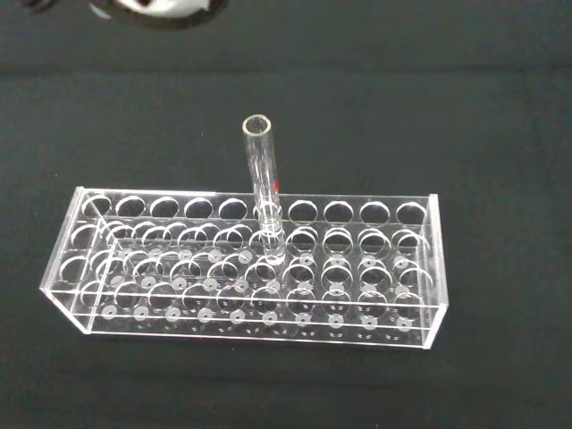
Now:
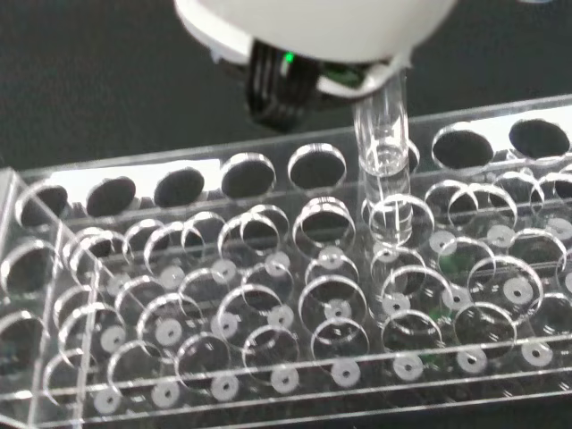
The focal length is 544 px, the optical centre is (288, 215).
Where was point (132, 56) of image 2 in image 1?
[154, 116]
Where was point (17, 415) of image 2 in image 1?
[65, 305]
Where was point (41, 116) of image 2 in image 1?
[92, 146]
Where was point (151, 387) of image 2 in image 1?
[134, 310]
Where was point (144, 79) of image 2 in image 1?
[159, 132]
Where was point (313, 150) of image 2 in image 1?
[234, 201]
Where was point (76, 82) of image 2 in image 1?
[116, 127]
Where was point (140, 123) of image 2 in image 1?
[152, 161]
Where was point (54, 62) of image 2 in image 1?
[104, 111]
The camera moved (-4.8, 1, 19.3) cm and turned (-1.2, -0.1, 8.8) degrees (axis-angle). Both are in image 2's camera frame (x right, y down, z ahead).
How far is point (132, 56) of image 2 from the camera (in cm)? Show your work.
In image 1: (154, 116)
Lens distortion: small
Corrected for the turn = (154, 116) rotated by (1.2, 0.1, -8.8) degrees = (140, 126)
Shift in y = 126 − 56 = 70 px
Pixels from centre = 126 − 215 = -89 px
Depth = (focal length × move down − pixels from centre × move ahead) / shift = (544 × 1 − (-89) × 19.3) / 70 = (544 − (-1717.7)) / 70 = 2261.7 / 70 = 32.3 cm
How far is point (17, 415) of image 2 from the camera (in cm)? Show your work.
In image 1: (65, 305)
Lens distortion: small
Corrected for the turn = (65, 305) rotated by (1.2, 0.1, -8.8) degrees = (82, 326)
Shift in y = 326 − 415 = -89 px
Pixels from centre = 326 − 215 = 111 px
Depth = (focal length × move down − pixels from centre × move ahead) / shift = (544 × 1 − 111 × 19.3) / (-89) = (544 − 2142.3) / (-89) = -1598.3 / (-89) = 18.0 cm
